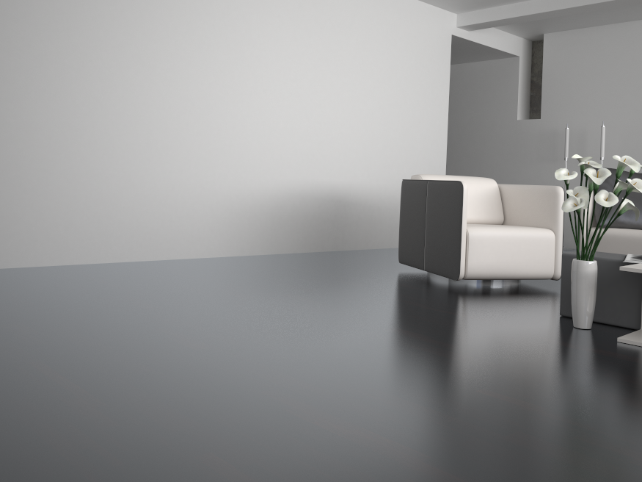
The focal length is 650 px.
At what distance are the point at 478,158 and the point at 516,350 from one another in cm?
595

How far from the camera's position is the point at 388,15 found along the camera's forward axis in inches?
237

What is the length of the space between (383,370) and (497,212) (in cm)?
276

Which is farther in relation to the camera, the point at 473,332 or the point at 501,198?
the point at 501,198

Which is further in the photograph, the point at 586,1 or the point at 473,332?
the point at 586,1

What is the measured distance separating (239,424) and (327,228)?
13.5 feet

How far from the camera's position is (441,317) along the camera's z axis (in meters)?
3.11

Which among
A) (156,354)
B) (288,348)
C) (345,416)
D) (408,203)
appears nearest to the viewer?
(345,416)

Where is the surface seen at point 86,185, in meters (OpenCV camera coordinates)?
(-1.53, -0.36, 4.24)

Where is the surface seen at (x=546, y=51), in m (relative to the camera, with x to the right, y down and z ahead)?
(2.67, -2.24, 7.42)

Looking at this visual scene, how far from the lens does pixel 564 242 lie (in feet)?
24.2

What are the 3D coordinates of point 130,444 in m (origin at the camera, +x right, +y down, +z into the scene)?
(-0.43, 0.45, 1.53)

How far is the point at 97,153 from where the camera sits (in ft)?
14.0

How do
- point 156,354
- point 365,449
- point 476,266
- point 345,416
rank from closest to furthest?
point 365,449 → point 345,416 → point 156,354 → point 476,266

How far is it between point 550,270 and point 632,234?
2.53 feet

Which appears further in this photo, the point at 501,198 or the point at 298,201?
the point at 298,201

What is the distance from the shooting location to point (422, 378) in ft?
6.98

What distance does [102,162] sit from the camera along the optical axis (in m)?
4.29

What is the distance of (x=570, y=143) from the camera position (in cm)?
727

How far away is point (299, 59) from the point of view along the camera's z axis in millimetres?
5332

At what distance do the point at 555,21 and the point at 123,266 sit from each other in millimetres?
5299

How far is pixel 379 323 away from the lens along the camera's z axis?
2915 millimetres

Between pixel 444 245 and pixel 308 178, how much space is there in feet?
5.83
